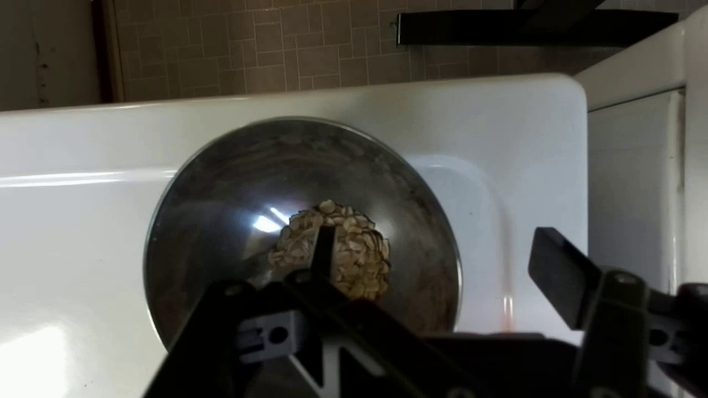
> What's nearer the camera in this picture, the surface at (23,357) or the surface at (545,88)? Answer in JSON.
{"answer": "surface at (545,88)"}
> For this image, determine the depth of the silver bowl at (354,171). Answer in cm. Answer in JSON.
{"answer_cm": 17.9}
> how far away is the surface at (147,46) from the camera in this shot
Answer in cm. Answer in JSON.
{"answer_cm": 112.3}
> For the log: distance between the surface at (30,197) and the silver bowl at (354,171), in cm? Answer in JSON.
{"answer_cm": 18.4}
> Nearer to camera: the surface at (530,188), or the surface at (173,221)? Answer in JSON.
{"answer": "surface at (173,221)"}
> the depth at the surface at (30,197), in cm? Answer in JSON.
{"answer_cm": 22.4}
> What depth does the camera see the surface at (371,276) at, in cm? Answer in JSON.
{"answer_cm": 19.8}
